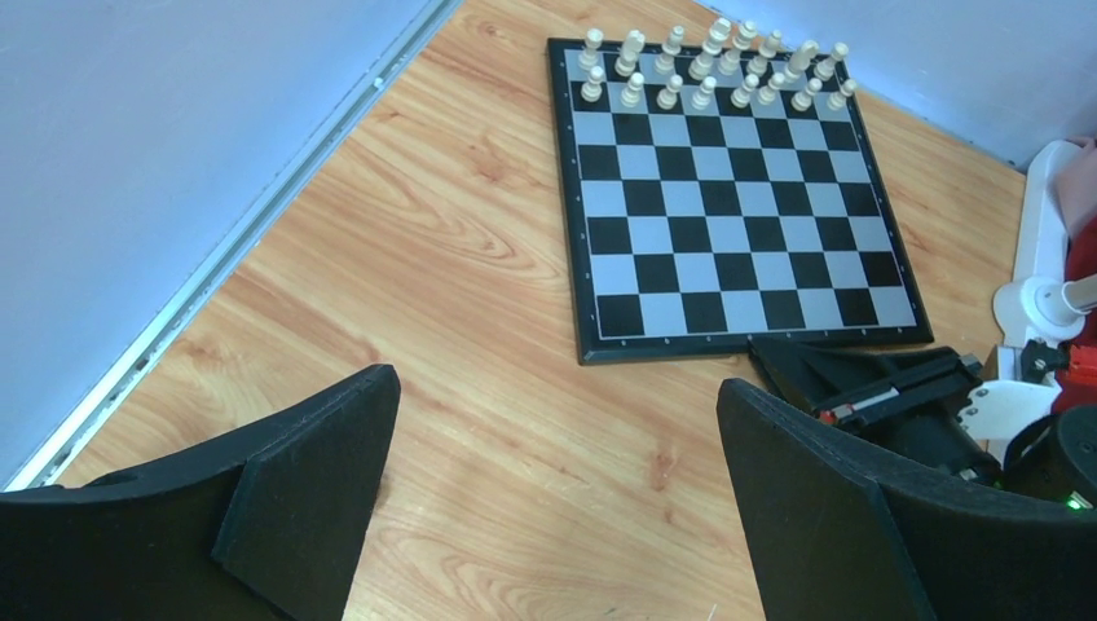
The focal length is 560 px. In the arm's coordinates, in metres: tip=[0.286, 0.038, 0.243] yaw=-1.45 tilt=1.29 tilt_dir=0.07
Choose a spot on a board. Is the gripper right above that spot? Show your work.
Board: at (736, 242)
Going straight down, the gripper lands at: (500, 485)
Offset right in the picture ≈ 0.170 m
Offset up in the picture ≈ 0.183 m
Picture right, in the arm's axes = (cos(yaw), sin(yaw)) = (cos(-1.45), sin(-1.45)) = (0.121, -0.993)
Picture up, in the arm's axes = (-sin(yaw), cos(yaw)) = (0.993, 0.121)
Move = offset right × picture right + offset up × picture up = 0.170 × (0.121, -0.993) + 0.183 × (0.993, 0.121) = (0.202, -0.147) m
Goal = tip + move = (0.286, 0.038) + (0.202, -0.147) = (0.488, -0.109) m
Length of the move = √(0.202² + (-0.147)²) = 0.250 m
Lined up (within 0.02 m)? 0.250 ≥ 0.02, so no
